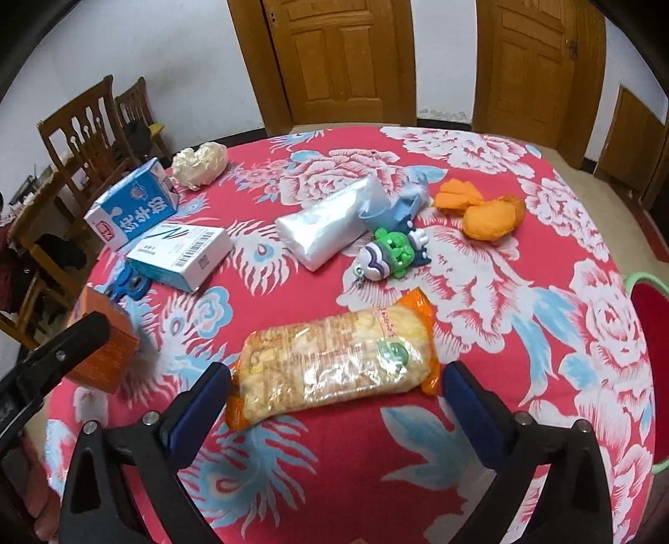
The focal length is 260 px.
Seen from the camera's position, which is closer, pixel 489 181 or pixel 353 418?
pixel 353 418

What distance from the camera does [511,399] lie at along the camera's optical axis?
9.7cm

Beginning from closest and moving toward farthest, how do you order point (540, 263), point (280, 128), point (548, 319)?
point (548, 319), point (540, 263), point (280, 128)

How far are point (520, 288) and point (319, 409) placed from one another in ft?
0.446

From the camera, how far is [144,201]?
0.677 ft

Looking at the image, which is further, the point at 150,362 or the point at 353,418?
the point at 150,362

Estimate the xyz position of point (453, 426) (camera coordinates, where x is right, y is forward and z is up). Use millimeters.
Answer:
(55, 98, -63)

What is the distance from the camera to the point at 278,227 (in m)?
0.151

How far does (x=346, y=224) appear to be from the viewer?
5.86 inches

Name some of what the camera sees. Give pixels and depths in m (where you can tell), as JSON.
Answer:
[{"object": "clear snack packet", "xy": [335, 362]}, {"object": "green toy", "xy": [391, 253], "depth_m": 0.133}, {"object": "red bin", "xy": [650, 327]}, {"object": "clear plastic bag", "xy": [330, 222]}]

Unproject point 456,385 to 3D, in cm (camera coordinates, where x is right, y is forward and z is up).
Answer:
(4.9, 9.1, -3.8)

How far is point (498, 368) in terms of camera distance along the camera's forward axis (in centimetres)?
10.8

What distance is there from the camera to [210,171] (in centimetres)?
23.8

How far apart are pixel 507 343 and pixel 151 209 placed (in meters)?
0.333

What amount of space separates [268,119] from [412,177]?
1661 millimetres

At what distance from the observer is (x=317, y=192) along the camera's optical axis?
20.5cm

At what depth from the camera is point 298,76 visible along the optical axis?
1294 mm

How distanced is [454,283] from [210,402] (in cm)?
13.9
